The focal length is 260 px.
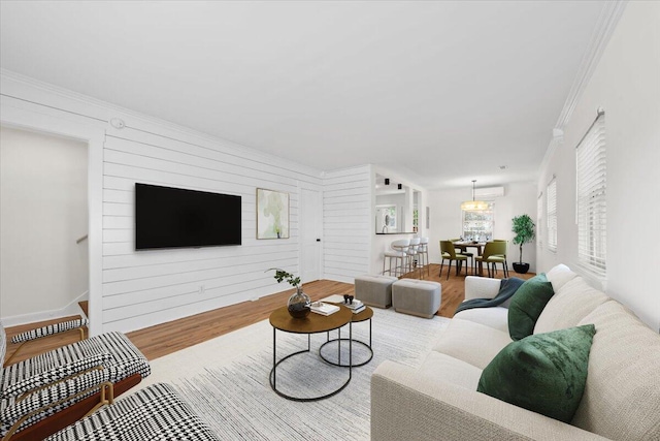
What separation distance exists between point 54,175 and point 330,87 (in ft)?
13.7

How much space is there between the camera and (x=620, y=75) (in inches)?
64.7

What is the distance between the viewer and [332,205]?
20.1 ft

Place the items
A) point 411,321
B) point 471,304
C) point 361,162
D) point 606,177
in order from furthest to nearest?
point 361,162, point 411,321, point 471,304, point 606,177

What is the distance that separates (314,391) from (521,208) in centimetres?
823

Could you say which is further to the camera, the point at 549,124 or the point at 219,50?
the point at 549,124

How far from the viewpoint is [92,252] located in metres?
2.85

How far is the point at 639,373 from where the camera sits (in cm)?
73

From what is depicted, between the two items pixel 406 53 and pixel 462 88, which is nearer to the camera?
pixel 406 53

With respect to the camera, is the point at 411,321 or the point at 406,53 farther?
the point at 411,321

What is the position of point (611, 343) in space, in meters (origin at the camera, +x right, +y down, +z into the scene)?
(0.99, 0.43, 0.92)

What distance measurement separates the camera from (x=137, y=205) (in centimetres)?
315

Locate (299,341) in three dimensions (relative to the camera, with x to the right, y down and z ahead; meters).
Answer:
(-0.33, 1.33, 2.84)

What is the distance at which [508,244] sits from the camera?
780cm

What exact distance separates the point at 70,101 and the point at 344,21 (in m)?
3.01

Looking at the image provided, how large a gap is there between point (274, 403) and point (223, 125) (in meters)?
3.29

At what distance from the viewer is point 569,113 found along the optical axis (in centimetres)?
296

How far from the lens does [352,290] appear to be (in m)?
5.09

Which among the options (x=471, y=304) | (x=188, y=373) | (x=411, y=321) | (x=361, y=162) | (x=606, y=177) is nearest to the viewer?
(x=606, y=177)

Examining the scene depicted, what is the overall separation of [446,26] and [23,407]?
3225 mm

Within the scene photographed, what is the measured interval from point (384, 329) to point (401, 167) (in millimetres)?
3901

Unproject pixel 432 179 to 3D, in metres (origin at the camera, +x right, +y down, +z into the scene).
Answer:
(2.83, -1.14, 7.15)

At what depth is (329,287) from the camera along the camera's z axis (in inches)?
208
